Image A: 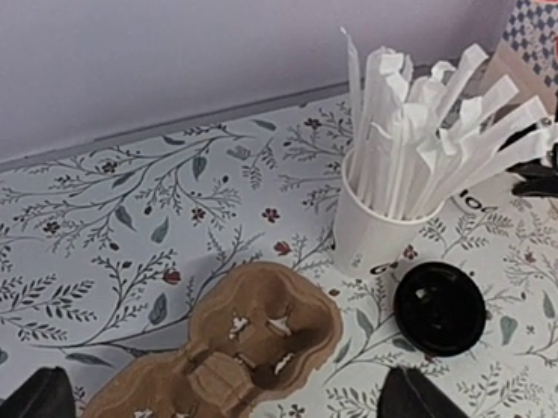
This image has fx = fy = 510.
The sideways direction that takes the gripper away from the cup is left.
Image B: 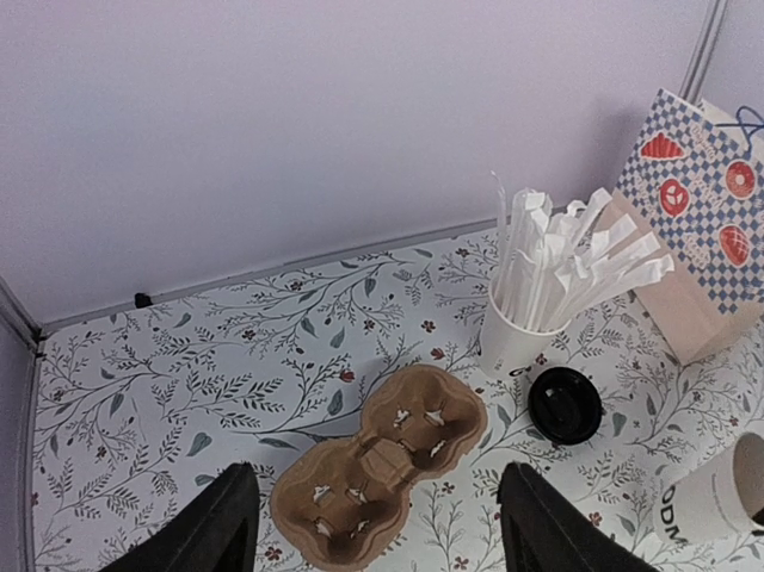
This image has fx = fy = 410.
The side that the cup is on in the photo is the right.
